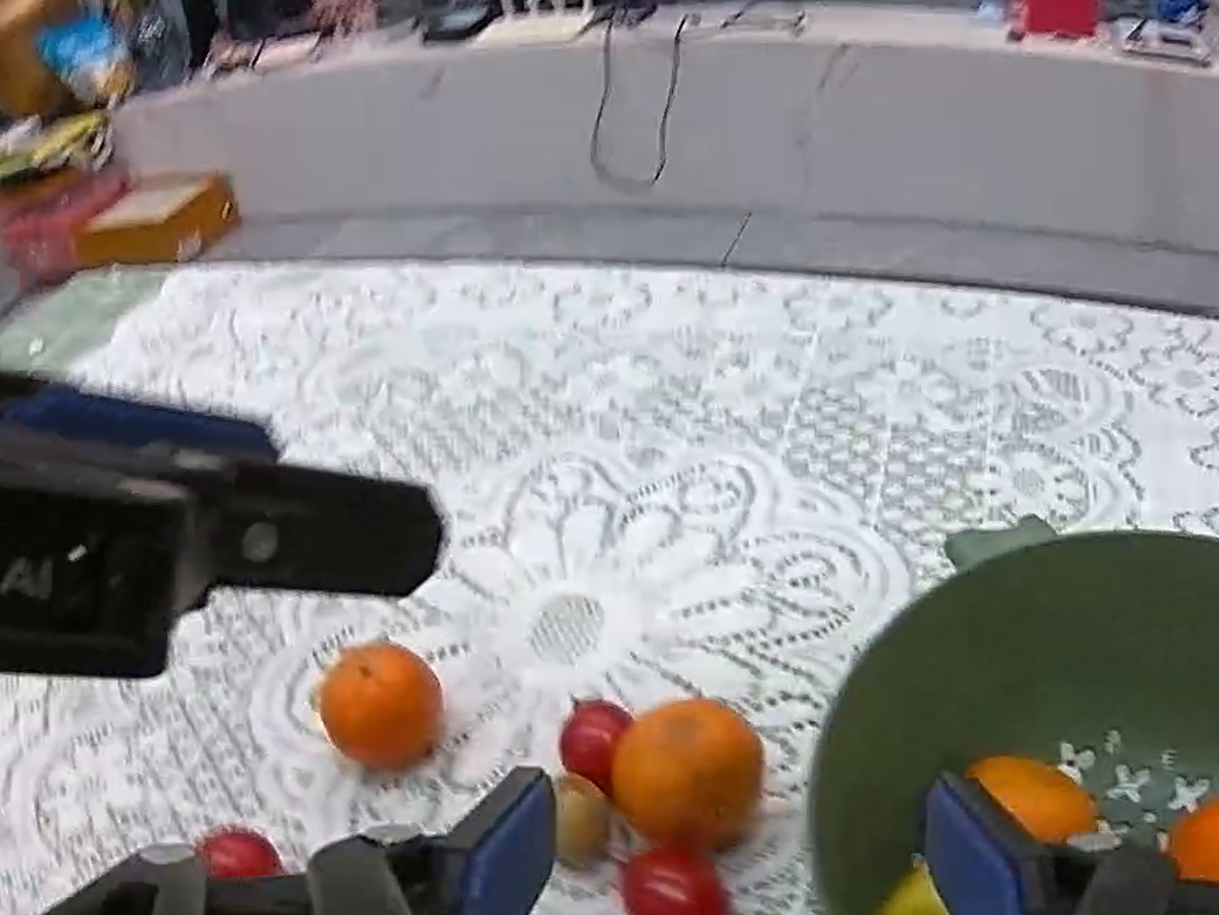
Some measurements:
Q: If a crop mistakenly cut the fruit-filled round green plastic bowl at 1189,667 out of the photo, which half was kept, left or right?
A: left
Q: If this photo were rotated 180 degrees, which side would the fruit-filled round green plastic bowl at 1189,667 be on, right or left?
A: left
